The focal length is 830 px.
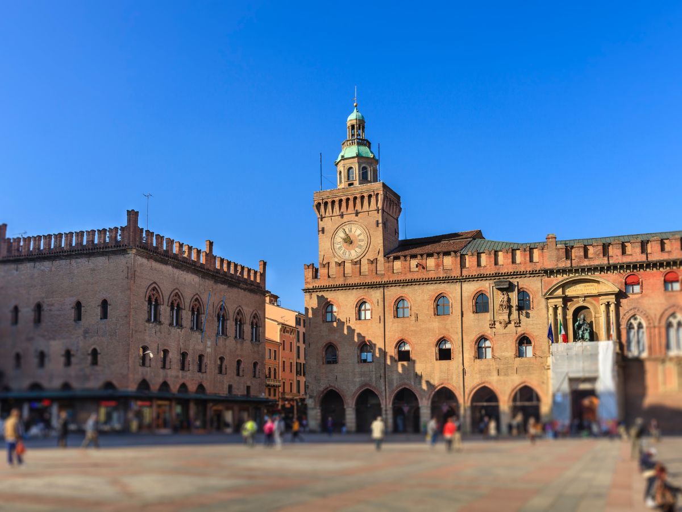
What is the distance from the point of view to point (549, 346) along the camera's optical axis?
51.8 metres

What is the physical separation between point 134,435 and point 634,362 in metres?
27.4

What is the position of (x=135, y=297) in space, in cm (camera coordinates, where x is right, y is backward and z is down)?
(-1198, -4834, 240)

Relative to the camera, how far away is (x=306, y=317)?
196 ft

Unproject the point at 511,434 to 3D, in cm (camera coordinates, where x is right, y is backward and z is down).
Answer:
(972, -4734, 1020)

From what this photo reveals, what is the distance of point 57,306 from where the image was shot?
38312 mm

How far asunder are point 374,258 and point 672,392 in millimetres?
24020

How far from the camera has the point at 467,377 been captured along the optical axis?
2128 inches

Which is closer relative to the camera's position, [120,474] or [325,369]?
[120,474]

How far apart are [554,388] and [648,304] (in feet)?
40.9

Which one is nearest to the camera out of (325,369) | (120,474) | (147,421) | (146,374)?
(120,474)

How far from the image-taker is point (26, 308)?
30.3 m

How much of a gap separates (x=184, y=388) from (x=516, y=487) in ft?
118

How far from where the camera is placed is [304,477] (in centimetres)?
2225

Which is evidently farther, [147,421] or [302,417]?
[302,417]

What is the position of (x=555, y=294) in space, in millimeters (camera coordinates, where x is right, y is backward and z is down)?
(13444, -51969, 2404)

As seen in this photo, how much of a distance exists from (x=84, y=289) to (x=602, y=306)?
3043cm

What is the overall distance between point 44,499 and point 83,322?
28077mm

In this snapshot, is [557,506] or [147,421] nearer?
[557,506]

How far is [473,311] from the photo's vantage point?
54562 millimetres

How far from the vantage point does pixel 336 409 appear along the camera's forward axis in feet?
190

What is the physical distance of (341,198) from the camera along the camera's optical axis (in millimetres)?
62250

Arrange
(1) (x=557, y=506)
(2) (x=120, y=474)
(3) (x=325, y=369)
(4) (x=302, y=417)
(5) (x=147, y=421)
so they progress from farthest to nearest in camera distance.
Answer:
(4) (x=302, y=417)
(3) (x=325, y=369)
(5) (x=147, y=421)
(2) (x=120, y=474)
(1) (x=557, y=506)
